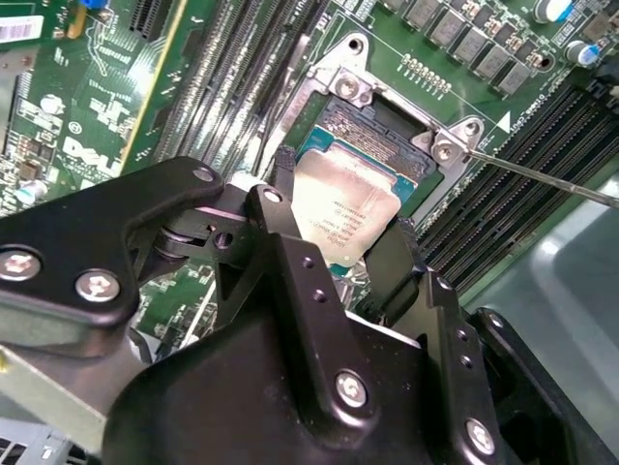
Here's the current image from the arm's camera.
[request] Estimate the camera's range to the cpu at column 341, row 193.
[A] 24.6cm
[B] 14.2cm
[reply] B
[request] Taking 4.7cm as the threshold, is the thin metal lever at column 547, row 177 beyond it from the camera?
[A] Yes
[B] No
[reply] A
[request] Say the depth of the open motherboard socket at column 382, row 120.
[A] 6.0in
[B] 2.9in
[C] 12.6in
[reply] A
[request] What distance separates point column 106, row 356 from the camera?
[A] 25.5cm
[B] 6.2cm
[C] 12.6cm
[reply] B
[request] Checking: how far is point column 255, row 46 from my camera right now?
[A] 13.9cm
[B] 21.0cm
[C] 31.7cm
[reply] A
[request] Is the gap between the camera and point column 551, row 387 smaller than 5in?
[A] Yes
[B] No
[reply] A
